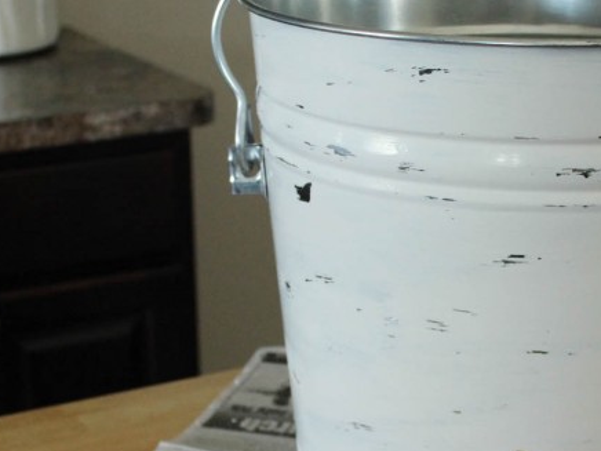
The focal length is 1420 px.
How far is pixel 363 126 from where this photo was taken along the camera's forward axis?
27.9 inches

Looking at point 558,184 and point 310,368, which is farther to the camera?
point 310,368

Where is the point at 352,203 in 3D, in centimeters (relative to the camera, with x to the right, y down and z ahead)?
(3, -1, 73)

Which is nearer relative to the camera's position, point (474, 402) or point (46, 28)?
point (474, 402)

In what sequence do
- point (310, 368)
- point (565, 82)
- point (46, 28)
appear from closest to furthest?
point (565, 82), point (310, 368), point (46, 28)

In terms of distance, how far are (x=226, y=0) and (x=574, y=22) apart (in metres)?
0.26

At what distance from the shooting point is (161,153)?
5.53 feet

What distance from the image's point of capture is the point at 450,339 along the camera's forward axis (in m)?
0.72

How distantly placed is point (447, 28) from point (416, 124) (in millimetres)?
277

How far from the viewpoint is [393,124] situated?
70 centimetres

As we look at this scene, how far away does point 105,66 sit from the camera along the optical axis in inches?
72.2

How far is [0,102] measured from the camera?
1.65 meters

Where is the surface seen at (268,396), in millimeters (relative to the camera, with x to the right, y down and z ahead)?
(-24, 128, 1060)

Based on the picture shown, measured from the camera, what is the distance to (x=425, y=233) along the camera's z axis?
71 centimetres

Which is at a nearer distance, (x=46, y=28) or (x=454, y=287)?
(x=454, y=287)

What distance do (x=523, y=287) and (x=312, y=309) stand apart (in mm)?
136

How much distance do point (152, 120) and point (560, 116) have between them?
3.34 ft

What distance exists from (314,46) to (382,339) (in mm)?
156

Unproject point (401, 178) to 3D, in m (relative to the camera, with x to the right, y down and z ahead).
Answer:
(0.05, -0.02, 0.70)

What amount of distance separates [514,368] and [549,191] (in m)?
0.10

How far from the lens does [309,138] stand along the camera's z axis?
0.74 metres

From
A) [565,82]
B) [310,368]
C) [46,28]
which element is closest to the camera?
[565,82]

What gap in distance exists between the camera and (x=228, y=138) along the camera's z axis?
2.26m
